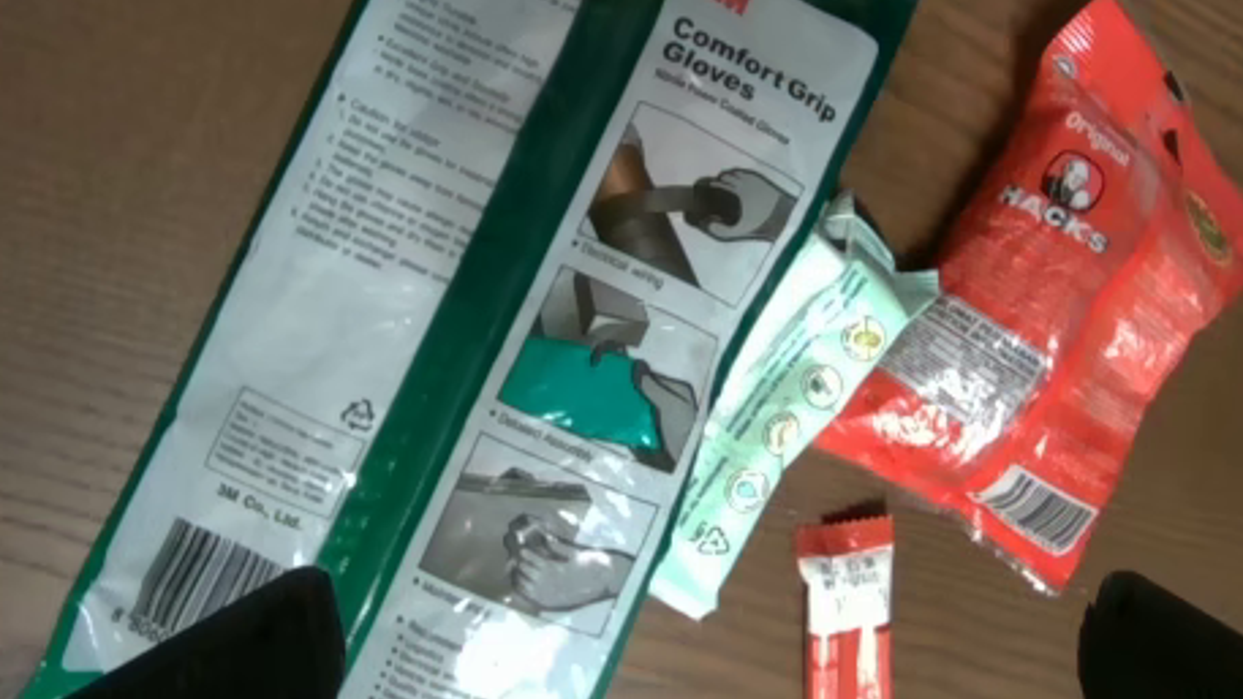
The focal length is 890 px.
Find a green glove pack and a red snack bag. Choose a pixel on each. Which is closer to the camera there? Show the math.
Green glove pack: pixel (605, 74), depth ≈ 23.1 cm
Red snack bag: pixel (1108, 248), depth ≈ 26.2 cm
Depths: 23.1 < 26.2
Closer to the camera: green glove pack
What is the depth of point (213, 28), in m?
0.227
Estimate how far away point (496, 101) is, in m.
0.231
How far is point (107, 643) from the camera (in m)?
0.223
